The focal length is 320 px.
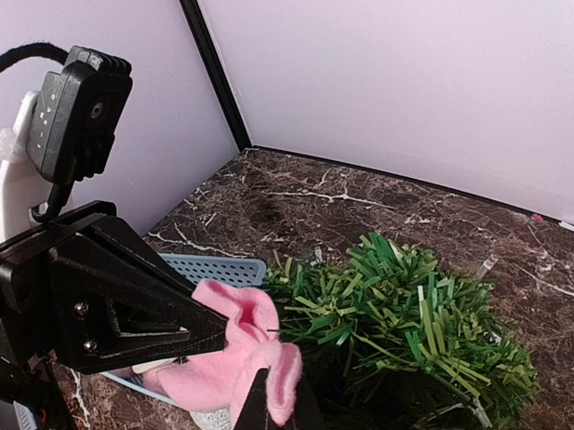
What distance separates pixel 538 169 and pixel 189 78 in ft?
2.52

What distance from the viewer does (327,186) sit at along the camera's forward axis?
0.63 m

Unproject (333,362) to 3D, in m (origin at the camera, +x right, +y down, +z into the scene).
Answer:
(0.017, 0.052, 0.105)

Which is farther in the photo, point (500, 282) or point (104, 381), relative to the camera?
point (104, 381)

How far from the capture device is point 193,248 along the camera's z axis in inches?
23.33

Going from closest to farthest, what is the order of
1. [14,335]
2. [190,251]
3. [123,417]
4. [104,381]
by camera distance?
1. [14,335]
2. [123,417]
3. [104,381]
4. [190,251]

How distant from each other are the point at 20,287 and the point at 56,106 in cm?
6.9

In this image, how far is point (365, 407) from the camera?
9.9 centimetres

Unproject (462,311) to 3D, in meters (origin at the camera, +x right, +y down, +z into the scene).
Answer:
(0.048, 0.026, 0.076)

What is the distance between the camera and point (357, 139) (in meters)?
0.64

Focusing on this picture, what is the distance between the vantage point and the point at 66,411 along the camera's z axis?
0.37 metres

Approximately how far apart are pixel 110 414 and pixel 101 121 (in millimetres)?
458

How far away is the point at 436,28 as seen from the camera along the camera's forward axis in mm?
388

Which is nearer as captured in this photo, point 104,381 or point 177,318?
point 177,318

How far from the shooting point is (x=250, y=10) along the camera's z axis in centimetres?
57.0

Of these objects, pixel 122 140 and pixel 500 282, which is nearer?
pixel 500 282

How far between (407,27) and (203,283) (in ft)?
1.60

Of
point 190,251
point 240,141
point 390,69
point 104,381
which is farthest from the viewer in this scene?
point 240,141

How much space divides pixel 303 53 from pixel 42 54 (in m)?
0.57

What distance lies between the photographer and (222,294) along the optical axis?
0.13m

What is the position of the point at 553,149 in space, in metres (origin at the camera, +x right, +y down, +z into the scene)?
(0.420, -0.104, 0.374)

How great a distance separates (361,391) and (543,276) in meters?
0.43

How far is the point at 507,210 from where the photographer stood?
1.500 ft
